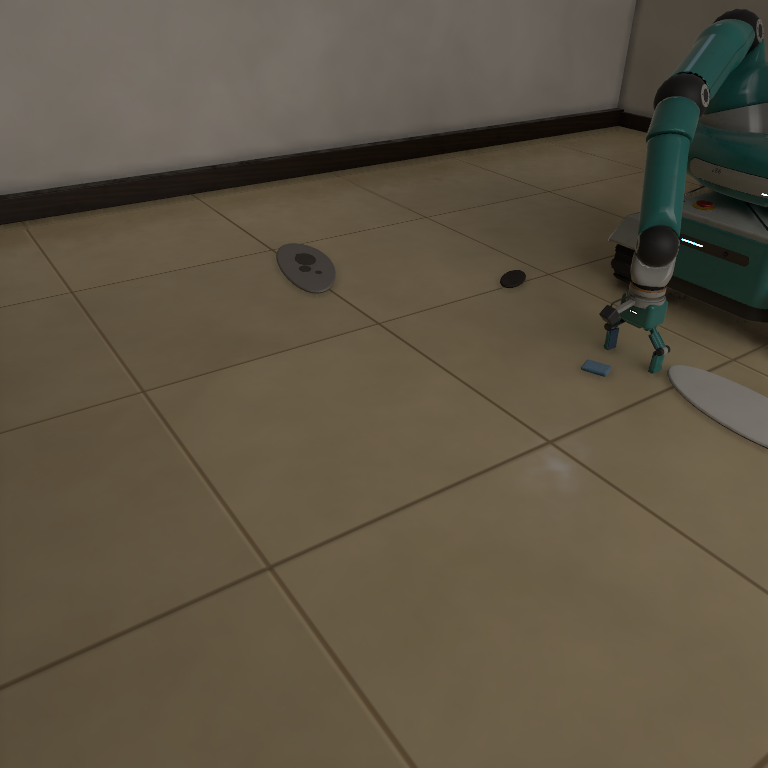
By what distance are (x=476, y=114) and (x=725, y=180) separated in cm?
152.9

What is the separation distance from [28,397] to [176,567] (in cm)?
52.9

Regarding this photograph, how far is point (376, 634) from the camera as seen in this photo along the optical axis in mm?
831

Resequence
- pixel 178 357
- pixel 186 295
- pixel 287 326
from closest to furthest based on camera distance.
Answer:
1. pixel 178 357
2. pixel 287 326
3. pixel 186 295

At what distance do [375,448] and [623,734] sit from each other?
1.786 ft

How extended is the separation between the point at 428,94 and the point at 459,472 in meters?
1.950

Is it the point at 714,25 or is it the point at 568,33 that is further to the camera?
the point at 568,33

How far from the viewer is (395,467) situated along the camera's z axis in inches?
43.15

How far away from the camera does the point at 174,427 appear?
117.6 centimetres

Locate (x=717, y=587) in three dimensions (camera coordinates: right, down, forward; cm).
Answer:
(41.9, 25.6, 90.0)

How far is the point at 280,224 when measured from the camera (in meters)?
2.028

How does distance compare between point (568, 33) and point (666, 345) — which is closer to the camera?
point (666, 345)

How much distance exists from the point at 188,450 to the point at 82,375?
1.086 ft

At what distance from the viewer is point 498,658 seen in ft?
2.642

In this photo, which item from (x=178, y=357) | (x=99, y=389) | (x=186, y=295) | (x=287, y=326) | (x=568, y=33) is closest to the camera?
(x=99, y=389)

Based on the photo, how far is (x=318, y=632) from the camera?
32.75 inches

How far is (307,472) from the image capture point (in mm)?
1082

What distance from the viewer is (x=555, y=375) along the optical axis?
1.339m

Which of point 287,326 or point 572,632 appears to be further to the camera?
point 287,326

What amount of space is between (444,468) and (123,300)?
2.910ft

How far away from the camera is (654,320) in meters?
1.312

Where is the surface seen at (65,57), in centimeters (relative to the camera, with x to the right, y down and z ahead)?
(-85.8, -87.9, 192.8)

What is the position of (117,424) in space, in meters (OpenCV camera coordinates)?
(-0.440, 0.067, 1.181)
